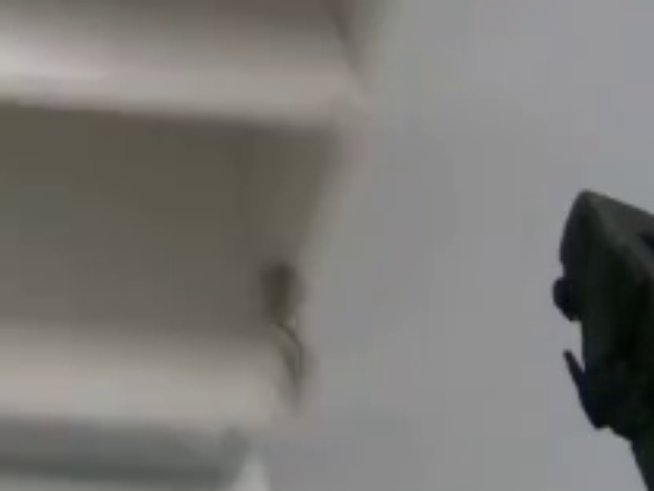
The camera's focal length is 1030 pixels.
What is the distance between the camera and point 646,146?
14.0 inches
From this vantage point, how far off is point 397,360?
21.1 inches
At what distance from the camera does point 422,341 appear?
20.1 inches
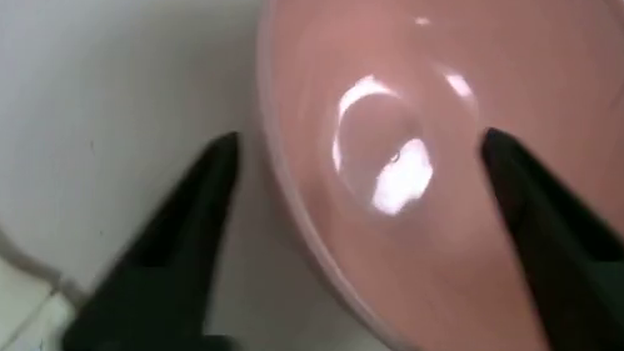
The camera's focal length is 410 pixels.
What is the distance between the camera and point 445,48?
6.8 inches
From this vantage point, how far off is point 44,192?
5.6 inches
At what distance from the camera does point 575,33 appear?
5.9 inches
